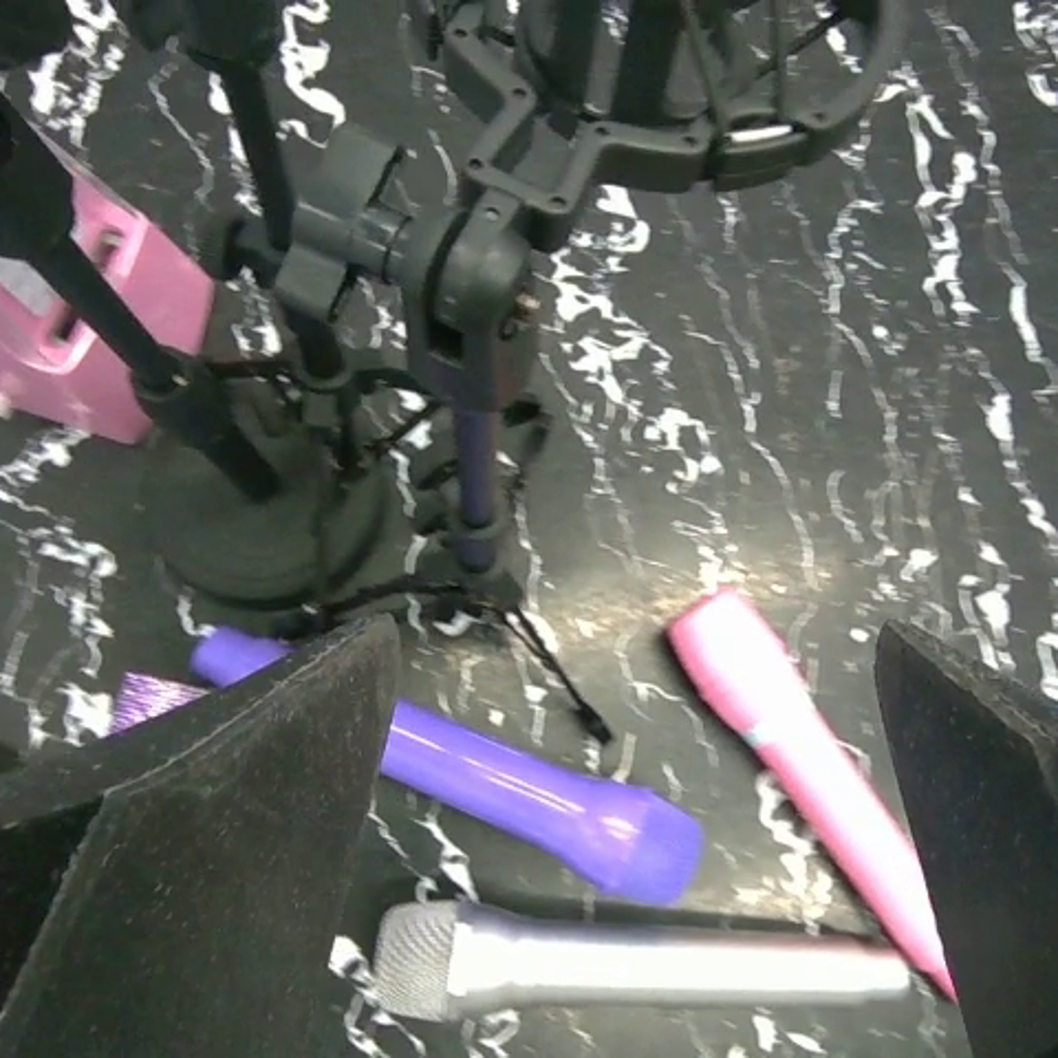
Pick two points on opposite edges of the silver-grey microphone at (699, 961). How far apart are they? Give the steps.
Actual size: about 23.3 cm
Opposite edges: (375, 961), (902, 961)
Apparent size = 902 - 375 = 527 px
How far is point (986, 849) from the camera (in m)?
0.104
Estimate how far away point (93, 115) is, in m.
0.436
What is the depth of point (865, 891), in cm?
40.2
